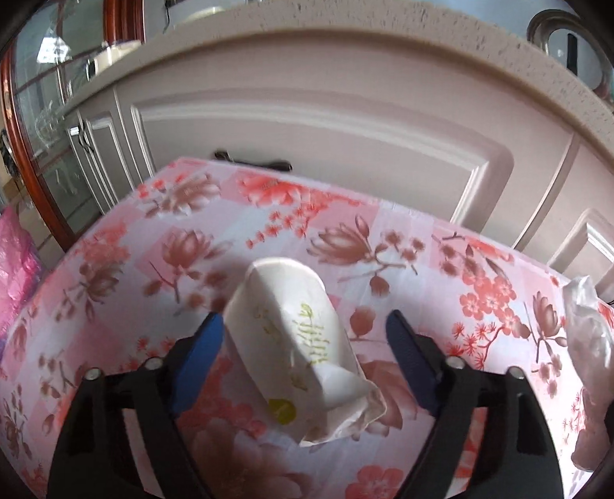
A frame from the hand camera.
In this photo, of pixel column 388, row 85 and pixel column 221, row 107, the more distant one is pixel column 221, row 107.
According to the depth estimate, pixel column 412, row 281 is 16.7 cm from the camera.
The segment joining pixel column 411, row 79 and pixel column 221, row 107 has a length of 23.4 cm.
